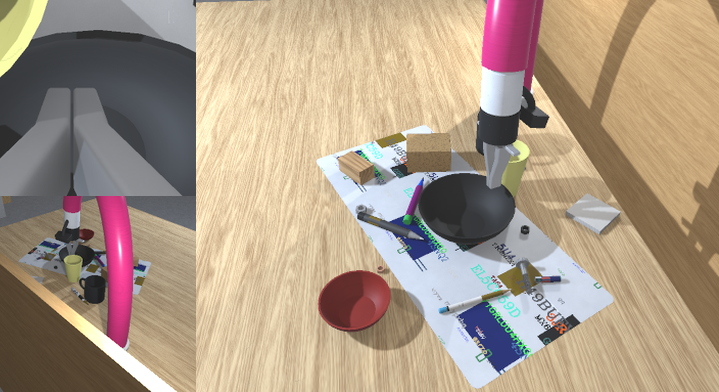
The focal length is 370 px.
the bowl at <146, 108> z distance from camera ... 0.210 m
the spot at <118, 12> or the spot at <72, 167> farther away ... the spot at <72, 167>
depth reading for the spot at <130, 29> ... 0.198 m
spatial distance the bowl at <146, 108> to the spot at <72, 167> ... 0.055 m
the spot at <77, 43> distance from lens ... 0.157 m
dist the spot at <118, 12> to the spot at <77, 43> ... 0.046 m
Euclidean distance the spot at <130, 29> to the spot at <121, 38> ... 0.059 m
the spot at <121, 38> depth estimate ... 0.141 m
